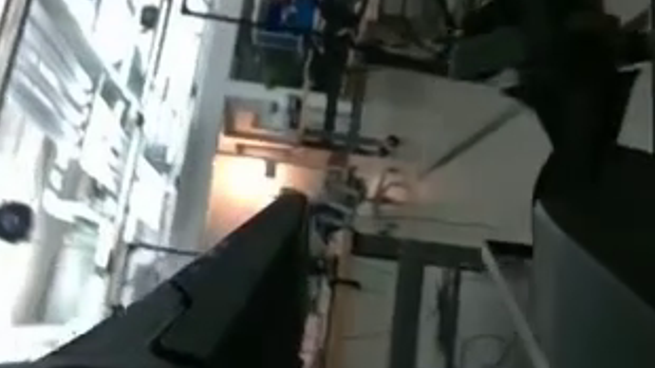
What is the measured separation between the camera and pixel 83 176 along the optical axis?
4376 mm

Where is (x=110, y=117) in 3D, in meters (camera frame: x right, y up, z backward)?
(-1.370, 0.434, -4.423)

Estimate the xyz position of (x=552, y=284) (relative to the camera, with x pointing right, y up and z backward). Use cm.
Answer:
(3.0, -1.3, -9.2)

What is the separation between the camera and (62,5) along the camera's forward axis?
365.8 centimetres

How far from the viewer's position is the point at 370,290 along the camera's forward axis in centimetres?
327.5

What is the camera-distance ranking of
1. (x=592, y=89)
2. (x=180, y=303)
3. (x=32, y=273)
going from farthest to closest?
(x=32, y=273), (x=592, y=89), (x=180, y=303)

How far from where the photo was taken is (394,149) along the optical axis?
14.684 ft

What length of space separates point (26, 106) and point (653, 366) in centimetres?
383.7

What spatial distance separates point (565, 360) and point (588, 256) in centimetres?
1.7

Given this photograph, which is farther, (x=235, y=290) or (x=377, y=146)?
(x=377, y=146)

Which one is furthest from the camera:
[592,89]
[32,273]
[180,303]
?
[32,273]

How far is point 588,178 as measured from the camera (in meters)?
0.371

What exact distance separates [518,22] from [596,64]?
0.158ft

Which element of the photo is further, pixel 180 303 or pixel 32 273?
pixel 32 273

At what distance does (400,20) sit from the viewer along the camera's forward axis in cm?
339.5

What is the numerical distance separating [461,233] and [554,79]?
11.190 feet

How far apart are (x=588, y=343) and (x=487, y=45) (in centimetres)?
32.4

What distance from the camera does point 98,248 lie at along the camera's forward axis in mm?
4363

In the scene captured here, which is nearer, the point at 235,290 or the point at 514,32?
the point at 235,290

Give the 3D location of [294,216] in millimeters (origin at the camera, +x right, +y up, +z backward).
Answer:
(-4, -4, -98)

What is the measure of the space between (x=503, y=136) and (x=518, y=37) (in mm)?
2987

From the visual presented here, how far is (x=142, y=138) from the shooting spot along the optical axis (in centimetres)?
439.9

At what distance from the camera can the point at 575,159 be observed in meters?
0.372
